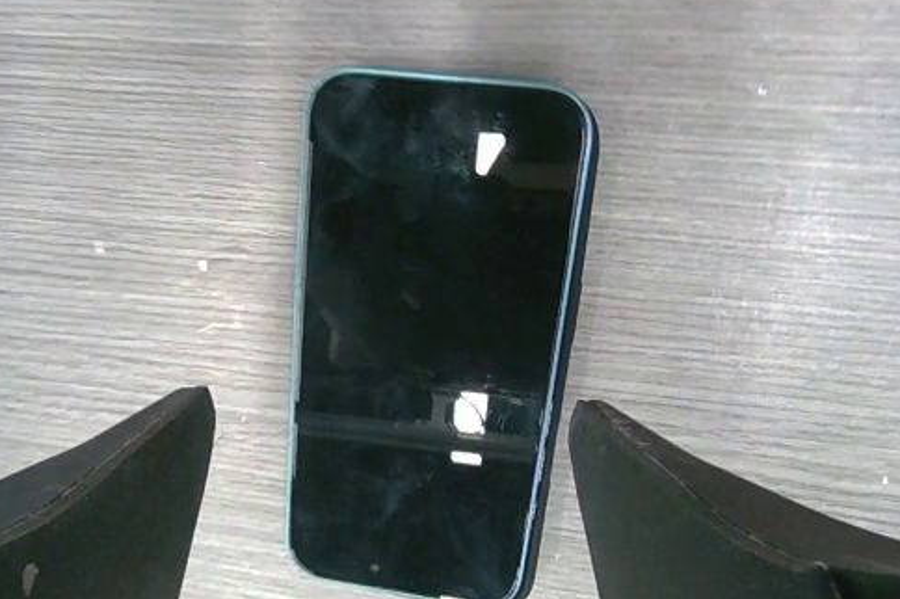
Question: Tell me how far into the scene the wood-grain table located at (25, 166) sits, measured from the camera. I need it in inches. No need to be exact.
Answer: The wood-grain table located at (25, 166) sits about 9 in away.

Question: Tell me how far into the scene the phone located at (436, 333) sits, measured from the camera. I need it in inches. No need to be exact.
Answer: The phone located at (436, 333) sits about 8 in away.

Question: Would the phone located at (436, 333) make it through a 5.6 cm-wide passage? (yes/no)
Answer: no

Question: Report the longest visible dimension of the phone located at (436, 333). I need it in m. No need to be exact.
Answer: I make the phone located at (436, 333) about 0.14 m.

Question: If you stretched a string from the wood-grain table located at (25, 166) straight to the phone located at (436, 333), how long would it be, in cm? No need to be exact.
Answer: About 14 cm, straight-line.

